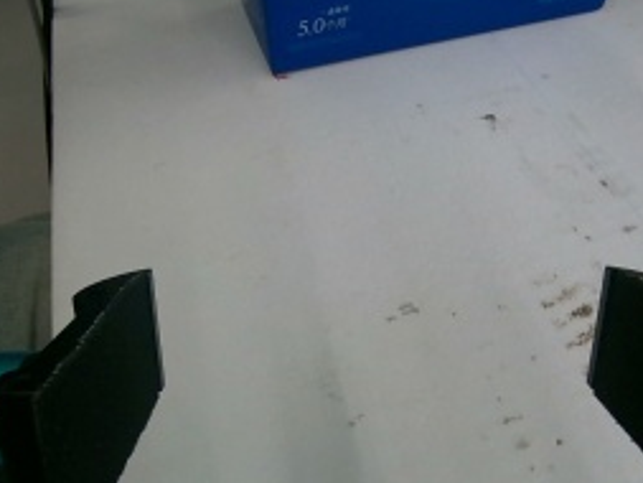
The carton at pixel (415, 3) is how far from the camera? The carton at pixel (415, 3) appears at a camera distance of 361 mm.
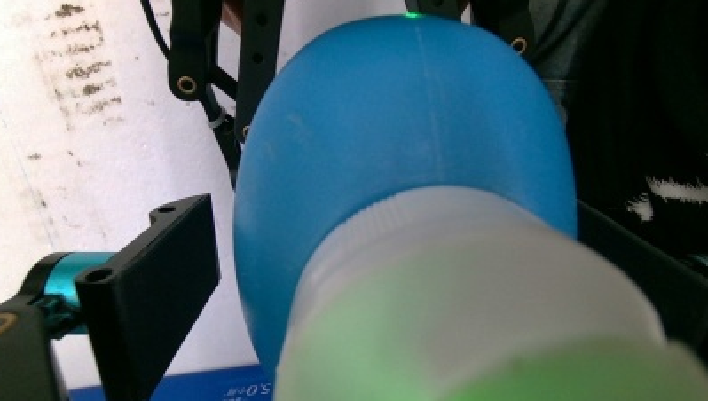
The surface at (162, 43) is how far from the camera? The surface at (162, 43) appears at a camera distance of 234 mm.
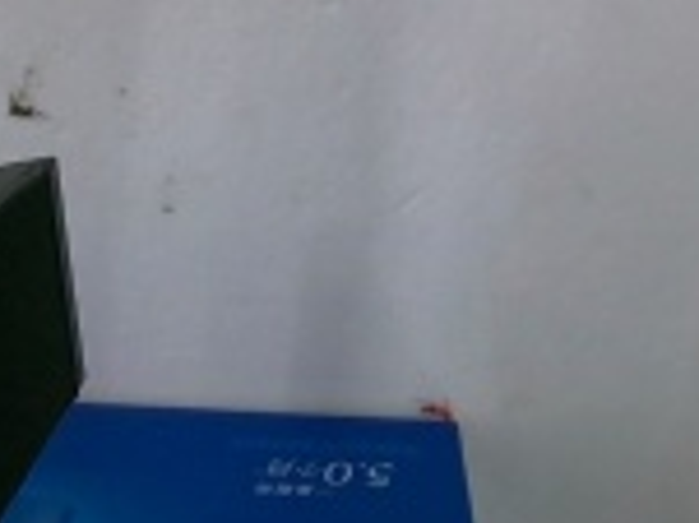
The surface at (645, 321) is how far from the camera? The surface at (645, 321) appears at a camera distance of 277 mm.
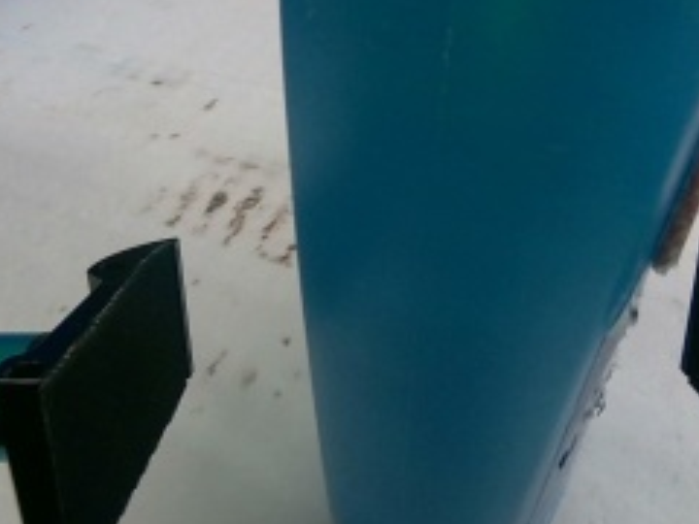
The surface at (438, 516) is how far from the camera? The surface at (438, 516) appears at a camera distance of 104 mm.
